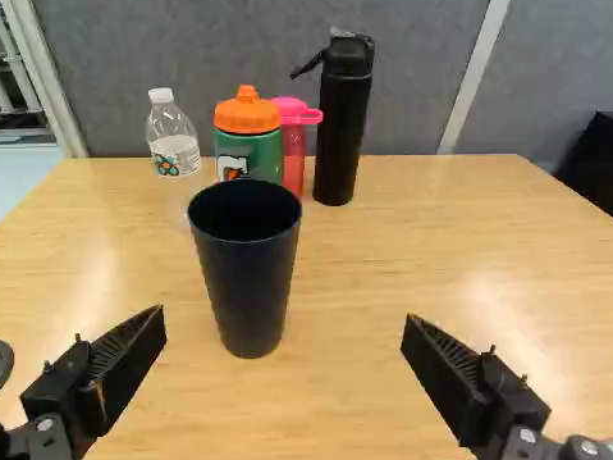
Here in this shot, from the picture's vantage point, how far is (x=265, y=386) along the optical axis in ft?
0.951

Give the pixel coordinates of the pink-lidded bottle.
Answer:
[294, 150]

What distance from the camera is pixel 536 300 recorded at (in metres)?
0.416

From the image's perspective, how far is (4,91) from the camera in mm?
2030

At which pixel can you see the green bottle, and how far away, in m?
(250,158), 0.314 m

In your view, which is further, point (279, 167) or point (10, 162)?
point (10, 162)

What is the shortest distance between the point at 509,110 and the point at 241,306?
0.813 meters

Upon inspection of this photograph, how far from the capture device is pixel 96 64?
0.569 meters

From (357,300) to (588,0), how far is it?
2.528 feet

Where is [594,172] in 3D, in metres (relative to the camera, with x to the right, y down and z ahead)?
(0.698, -0.138, 0.794)

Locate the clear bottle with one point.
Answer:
(174,150)

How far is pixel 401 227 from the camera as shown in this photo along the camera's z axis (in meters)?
0.523

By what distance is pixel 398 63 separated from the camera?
668mm

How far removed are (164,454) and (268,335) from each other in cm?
13.1

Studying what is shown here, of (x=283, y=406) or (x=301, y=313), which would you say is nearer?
(x=283, y=406)

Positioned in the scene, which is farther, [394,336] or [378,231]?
[378,231]

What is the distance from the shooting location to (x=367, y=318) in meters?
0.368

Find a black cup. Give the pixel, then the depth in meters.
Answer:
(247, 265), 0.220 meters

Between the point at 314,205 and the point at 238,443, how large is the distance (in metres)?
0.393

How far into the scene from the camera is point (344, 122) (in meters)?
0.475

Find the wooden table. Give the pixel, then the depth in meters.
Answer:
(424, 263), 0.457 meters

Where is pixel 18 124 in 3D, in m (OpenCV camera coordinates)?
(-2.318, -0.849, 2.295)
